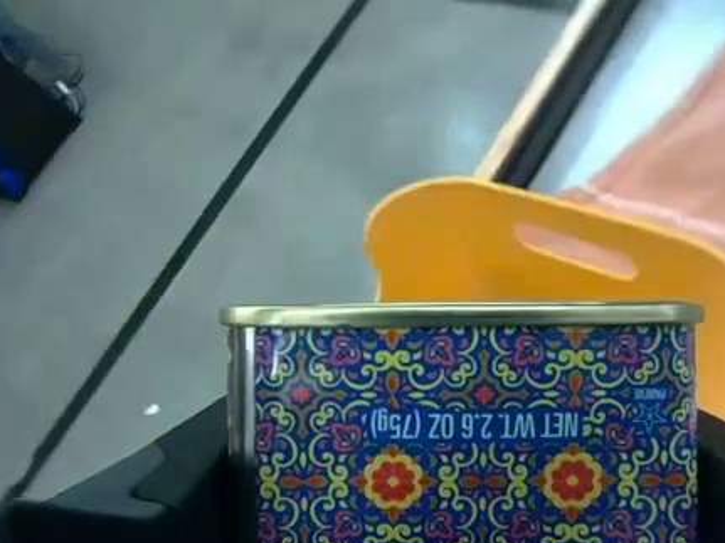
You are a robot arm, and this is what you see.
viewer distance to the boxy spice tin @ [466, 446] = 67 mm.
